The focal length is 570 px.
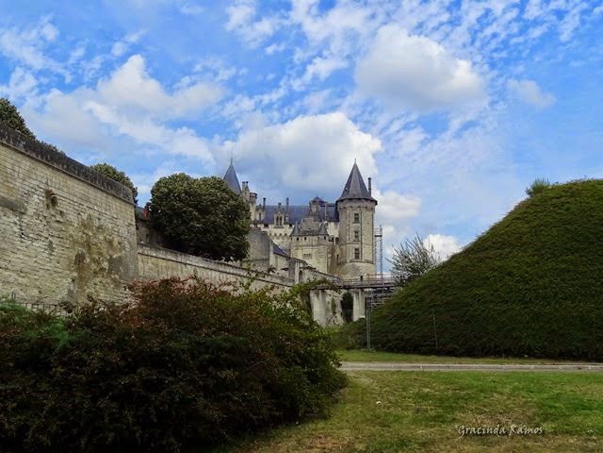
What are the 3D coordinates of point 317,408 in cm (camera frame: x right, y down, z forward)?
(26, 283, 884)

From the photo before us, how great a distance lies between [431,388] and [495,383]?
48.5 inches

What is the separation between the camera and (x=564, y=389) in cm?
973

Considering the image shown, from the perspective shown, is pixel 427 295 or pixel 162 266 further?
pixel 162 266

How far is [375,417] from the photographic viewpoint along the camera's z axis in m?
8.46

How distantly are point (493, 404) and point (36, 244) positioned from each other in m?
12.7

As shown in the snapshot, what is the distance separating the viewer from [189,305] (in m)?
8.30

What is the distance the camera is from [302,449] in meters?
7.30

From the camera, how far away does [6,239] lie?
48.3 ft

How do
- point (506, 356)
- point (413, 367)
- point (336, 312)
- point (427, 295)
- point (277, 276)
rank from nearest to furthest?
point (413, 367), point (506, 356), point (427, 295), point (277, 276), point (336, 312)

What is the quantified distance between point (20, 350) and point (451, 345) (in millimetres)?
15143

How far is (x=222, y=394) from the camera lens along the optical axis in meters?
7.58

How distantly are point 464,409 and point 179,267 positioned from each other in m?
23.0

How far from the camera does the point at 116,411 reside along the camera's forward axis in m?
6.77

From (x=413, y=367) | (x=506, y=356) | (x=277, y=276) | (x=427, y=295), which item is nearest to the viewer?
(x=413, y=367)

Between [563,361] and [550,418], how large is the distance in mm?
10509

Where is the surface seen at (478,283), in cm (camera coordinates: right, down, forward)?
(653, 211, 2097)

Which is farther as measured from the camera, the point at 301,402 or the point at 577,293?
the point at 577,293

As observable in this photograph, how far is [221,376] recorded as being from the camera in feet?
24.2

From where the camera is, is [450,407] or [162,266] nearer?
[450,407]

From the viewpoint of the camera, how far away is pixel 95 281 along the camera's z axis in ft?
60.2

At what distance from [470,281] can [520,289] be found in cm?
190

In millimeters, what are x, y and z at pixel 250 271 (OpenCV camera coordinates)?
(-1049, 914, 11586)
